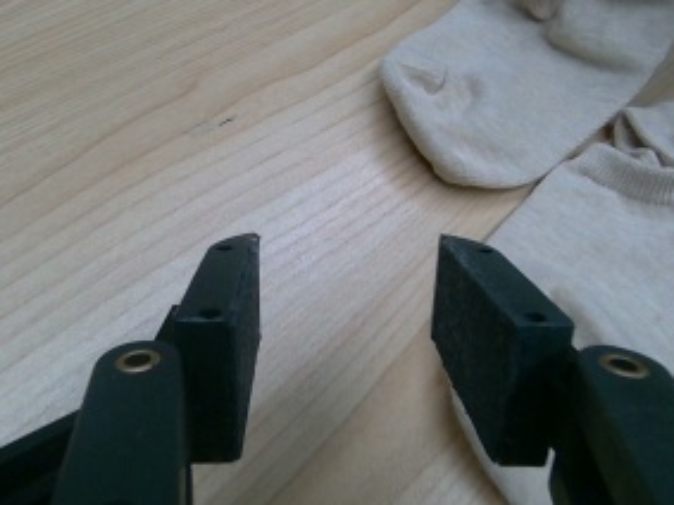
From the camera, how far is the spot at pixel (x=375, y=156) in millimetres? Tell me briefly. -> Estimated at 177 mm.
What's the spatial distance between the spot at pixel (x=103, y=322) and the spot at pixel (x=77, y=246) in millimetres? Tell me briefly. -> About 26 mm.
Identify the one closer to the camera: the spot at pixel (x=572, y=20) or the spot at pixel (x=215, y=265). Tell me briefly. -> The spot at pixel (x=215, y=265) is closest.
I need to know: is the spot at pixel (x=103, y=322) nearer the camera than the spot at pixel (x=248, y=8) is? -> yep
how far away is the spot at pixel (x=215, y=265) from the spot at pixel (x=375, y=156)
Report lengths in millimetres. Tell me briefly. -> roughly 101 mm
So how far away from us is the spot at pixel (x=77, y=246) in this picture in millimetres? Tell me briefly. -> Looks like 141 mm.
please estimate depth for the spot at pixel (x=15, y=418)
Report lengths in millimetres. Tell me briefly. -> Close to 115 mm.
